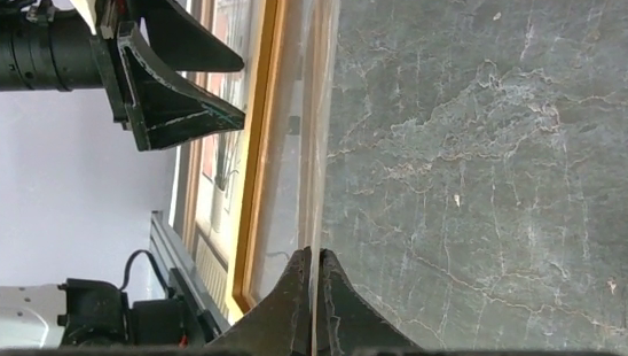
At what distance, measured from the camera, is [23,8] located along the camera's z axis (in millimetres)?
355

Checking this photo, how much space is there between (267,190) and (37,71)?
18.4cm

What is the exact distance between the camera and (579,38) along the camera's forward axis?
16.5cm

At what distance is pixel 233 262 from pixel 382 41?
0.24 metres

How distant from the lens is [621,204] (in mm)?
149

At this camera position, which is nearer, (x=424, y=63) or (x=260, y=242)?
(x=424, y=63)

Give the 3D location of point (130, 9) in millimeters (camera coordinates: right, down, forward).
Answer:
(-132, -121, 364)

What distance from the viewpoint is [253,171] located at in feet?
1.33

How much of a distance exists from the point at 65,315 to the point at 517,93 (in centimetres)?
50.9

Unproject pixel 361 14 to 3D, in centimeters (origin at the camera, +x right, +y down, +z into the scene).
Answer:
(2.7, -9.2, 28.5)

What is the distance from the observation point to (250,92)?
0.41m

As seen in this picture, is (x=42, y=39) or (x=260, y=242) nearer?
(x=42, y=39)

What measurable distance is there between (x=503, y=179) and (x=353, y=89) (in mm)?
123

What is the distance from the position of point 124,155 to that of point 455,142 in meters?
0.73

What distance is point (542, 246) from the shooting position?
173mm

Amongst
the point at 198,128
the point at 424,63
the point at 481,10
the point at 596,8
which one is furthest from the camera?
the point at 198,128

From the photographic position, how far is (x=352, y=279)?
11.17 inches

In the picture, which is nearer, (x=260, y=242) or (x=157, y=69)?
(x=157, y=69)

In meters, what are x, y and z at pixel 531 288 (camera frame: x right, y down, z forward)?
(0.079, 0.040, 0.176)

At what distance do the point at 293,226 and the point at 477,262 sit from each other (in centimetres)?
17.6

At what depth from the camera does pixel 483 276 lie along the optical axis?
19.7cm

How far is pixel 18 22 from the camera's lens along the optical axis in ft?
1.14

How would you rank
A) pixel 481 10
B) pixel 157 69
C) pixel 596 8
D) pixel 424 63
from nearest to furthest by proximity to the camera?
pixel 596 8 < pixel 481 10 < pixel 424 63 < pixel 157 69
